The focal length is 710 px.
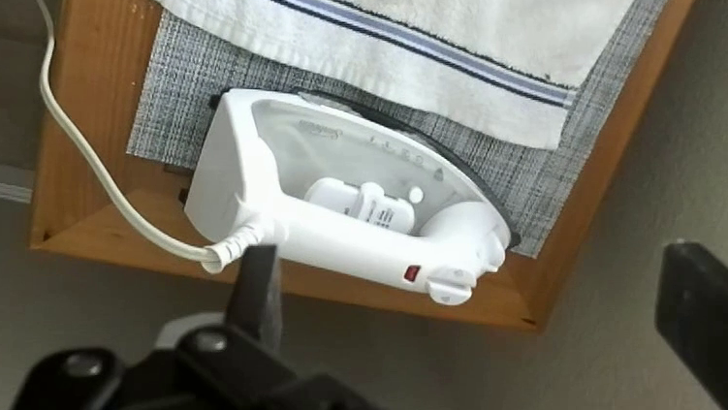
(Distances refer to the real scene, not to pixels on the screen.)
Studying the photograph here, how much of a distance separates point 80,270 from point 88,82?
57.1 cm

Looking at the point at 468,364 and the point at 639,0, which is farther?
the point at 468,364

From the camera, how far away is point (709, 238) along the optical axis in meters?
0.568

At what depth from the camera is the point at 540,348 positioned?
2.401ft

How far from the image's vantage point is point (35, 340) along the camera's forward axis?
0.810m

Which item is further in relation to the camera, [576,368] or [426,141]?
[576,368]

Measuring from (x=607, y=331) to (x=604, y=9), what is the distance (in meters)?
0.300

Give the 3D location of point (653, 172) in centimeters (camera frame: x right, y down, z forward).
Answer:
(25.0, -2.9, 62.5)

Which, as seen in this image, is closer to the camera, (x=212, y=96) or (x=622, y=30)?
(x=212, y=96)

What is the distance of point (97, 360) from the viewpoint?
0.353ft

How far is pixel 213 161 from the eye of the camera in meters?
0.435

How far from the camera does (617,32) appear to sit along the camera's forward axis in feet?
1.667

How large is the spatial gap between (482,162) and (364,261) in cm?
17.0

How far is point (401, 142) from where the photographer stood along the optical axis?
480 mm

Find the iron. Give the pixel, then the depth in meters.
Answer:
[336, 241], 0.400 meters

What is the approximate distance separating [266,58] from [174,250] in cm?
18.4

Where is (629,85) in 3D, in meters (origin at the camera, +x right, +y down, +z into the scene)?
(0.195, -0.088, 0.526)

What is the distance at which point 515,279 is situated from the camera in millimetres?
586

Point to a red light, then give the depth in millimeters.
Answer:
(411,274), 415 millimeters
